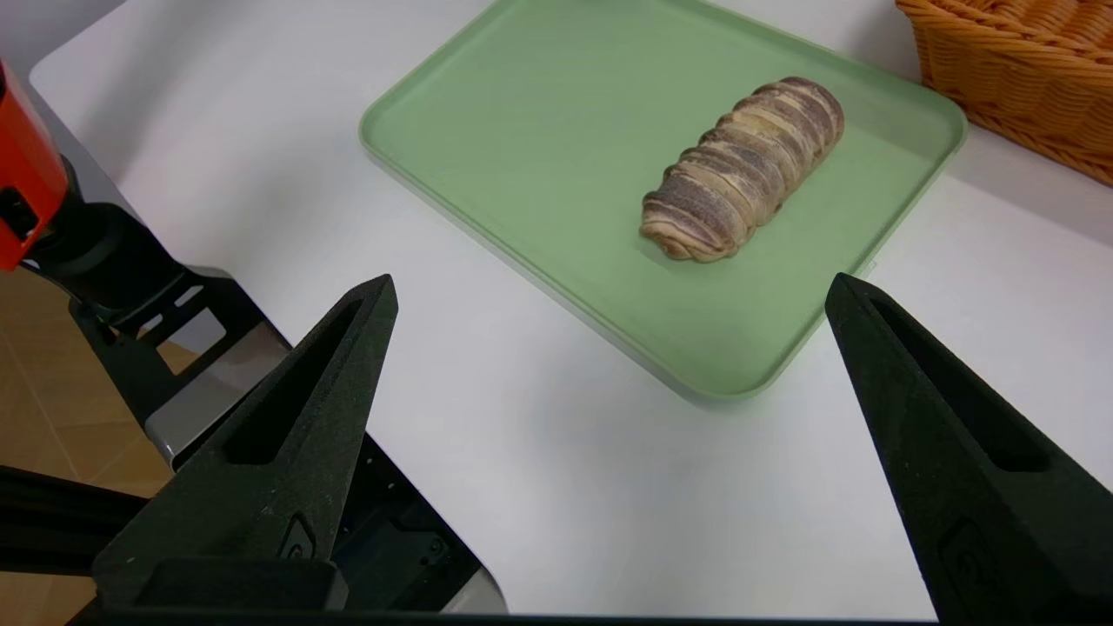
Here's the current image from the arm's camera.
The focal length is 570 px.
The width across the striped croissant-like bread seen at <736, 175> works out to 6.5 cm.
